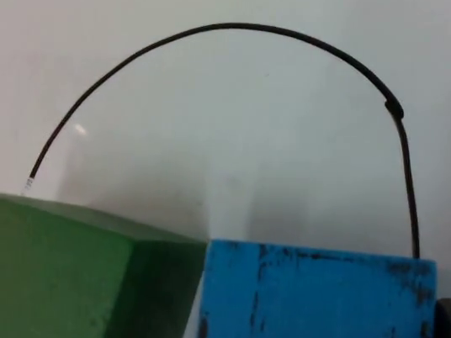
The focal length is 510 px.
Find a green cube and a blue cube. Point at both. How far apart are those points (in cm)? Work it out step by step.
Green cube: pixel (76, 292), depth ≈ 12.1 cm
Blue cube: pixel (310, 317), depth ≈ 10.4 cm
Gap in the image plane ≈ 5.4 cm
Depth gap = 12.1 − 10.4 = 1.7 cm
Total distance = √(gap in the image plane² + depth gap²) = √(5.4² + 1.7²) = 5.7 cm
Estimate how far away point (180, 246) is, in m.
0.145
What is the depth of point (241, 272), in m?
0.110
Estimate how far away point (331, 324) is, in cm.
10.3
